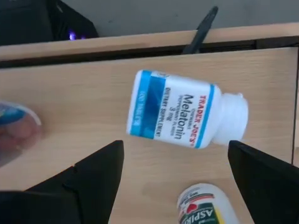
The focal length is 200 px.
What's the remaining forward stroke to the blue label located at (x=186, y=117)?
Something like 0.034 m.
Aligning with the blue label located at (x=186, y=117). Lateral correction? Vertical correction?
Approximately 0.008 m to the right and 0.004 m up.
